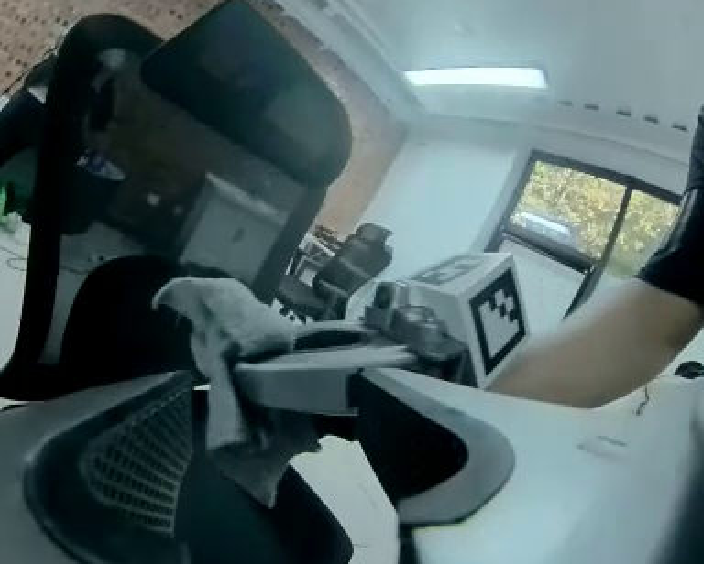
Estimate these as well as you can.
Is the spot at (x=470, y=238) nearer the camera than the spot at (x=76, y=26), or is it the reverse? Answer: Of the spot at (x=470, y=238) and the spot at (x=76, y=26), the camera is closer to the spot at (x=76, y=26).
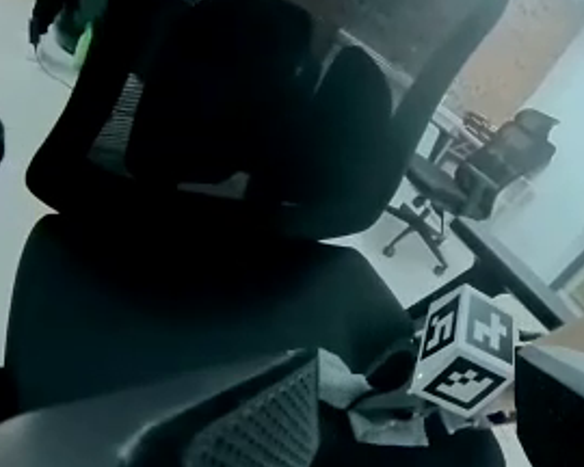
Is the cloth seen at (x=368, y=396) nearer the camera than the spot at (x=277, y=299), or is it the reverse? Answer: Of the cloth seen at (x=368, y=396) and the spot at (x=277, y=299), the camera is closer to the cloth seen at (x=368, y=396).
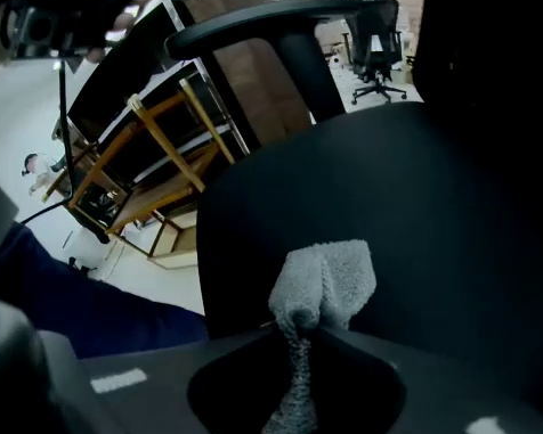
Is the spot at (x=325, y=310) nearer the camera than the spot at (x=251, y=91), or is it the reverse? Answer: Of the spot at (x=325, y=310) and the spot at (x=251, y=91), the camera is closer to the spot at (x=325, y=310).
